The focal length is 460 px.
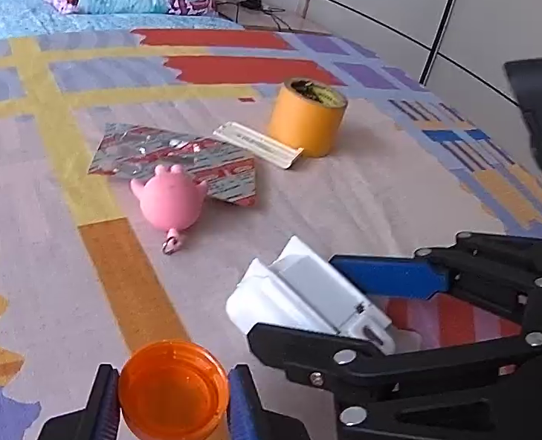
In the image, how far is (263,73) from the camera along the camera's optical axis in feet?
1.36

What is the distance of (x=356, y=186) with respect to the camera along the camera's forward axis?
1.002 ft

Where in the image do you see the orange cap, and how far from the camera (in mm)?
(173, 395), 115 mm

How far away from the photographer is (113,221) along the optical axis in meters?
0.21

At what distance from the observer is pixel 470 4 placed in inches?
64.69

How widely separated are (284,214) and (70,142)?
133mm

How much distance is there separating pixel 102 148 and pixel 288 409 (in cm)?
17.3

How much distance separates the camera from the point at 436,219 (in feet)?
1.01

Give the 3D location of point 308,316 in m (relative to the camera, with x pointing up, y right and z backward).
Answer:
(-0.037, 0.015, -0.175)

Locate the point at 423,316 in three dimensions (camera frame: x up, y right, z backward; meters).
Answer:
(-0.048, 0.082, -0.230)

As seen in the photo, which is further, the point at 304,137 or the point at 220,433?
the point at 304,137

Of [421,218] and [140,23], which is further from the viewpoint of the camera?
[140,23]

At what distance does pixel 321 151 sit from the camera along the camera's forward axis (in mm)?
315

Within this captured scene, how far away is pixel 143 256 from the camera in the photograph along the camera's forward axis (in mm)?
201

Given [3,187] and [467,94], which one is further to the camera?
[467,94]

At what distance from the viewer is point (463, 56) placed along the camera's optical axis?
1738 mm

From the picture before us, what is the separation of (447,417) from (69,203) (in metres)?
0.19

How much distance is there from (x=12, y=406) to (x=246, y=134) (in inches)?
9.07
